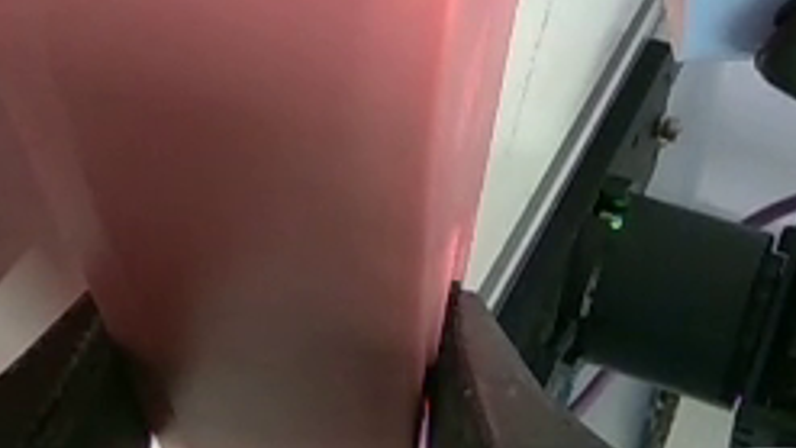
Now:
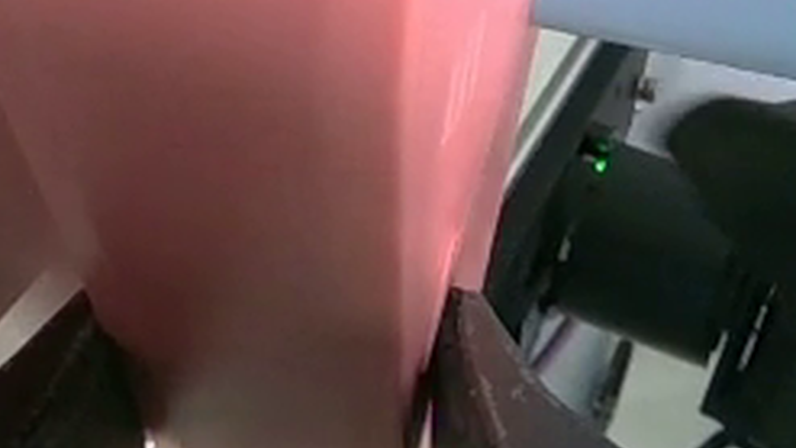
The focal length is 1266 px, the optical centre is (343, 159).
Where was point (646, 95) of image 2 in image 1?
[667, 134]
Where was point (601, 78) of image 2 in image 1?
[620, 125]
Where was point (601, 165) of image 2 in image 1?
[617, 222]
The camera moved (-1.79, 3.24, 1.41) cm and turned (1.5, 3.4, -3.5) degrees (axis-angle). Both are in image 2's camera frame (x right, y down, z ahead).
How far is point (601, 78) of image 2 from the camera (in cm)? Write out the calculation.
Match in image 1: (620, 125)
Lens distortion: small
Without the rotation = (620, 125) rotated by (-1.5, -3.4, 3.5) degrees = (543, 173)
Disparity in y = 173 - 78 = 95 px
Pixels from centre = 173 - 159 = 14 px
Depth = (focal length * move down - pixels from centre * move ahead) / disparity = (1266 * 3.24 - 14 * 1.41) / 95 = (4101.84 - 19.74) / 95 = 4082.1 / 95 = 43.0 cm
